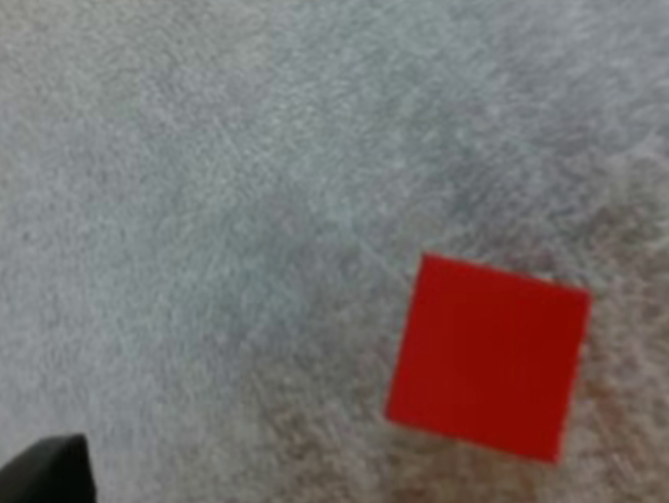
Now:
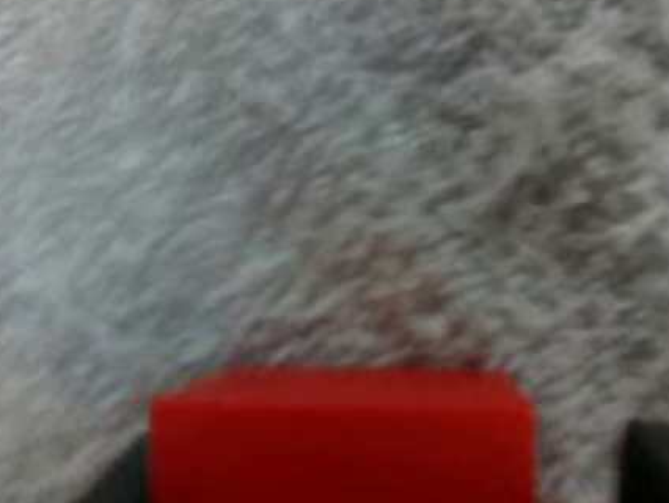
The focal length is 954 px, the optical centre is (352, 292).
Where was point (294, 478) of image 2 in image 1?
[487, 305]
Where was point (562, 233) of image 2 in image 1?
[618, 243]
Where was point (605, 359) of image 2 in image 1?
[634, 312]
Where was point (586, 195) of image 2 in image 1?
[636, 225]
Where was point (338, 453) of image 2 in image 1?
[509, 297]
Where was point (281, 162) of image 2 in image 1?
[478, 182]
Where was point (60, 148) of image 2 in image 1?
[362, 156]
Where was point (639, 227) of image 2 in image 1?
[661, 245]
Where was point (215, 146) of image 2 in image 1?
[444, 169]
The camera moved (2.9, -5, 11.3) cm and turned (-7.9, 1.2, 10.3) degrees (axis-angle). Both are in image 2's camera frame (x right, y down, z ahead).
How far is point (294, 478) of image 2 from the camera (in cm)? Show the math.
In image 1: (487, 305)
Lens distortion: small
With the camera's turn undone = (487, 305) rotated by (7.9, -1.2, -10.3) degrees = (456, 151)
Parallax in y = 151 - 478 = -327 px
Pixels from centre = 151 - 292 = -141 px
Depth = (focal length · move down - pixels from centre · move ahead) / parallax = (954 · (-5) - (-141) · 11.3) / (-327) = (-4770 - (-1593.3)) / (-327) = -3176.7 / (-327) = 9.7 cm
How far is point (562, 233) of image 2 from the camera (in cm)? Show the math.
In image 1: (618, 243)
Lens distortion: small
With the camera's turn undone = (618, 243) rotated by (7.9, -1.2, -10.3) degrees = (577, 65)
Parallax in y = 65 - 233 = -168 px
Pixels from centre = 65 - 292 = -227 px
Depth = (focal length · move down - pixels from centre · move ahead) / parallax = (954 · (-5) - (-227) · 11.3) / (-168) = (-4770 - (-2565.1)) / (-168) = -2204.9 / (-168) = 13.1 cm
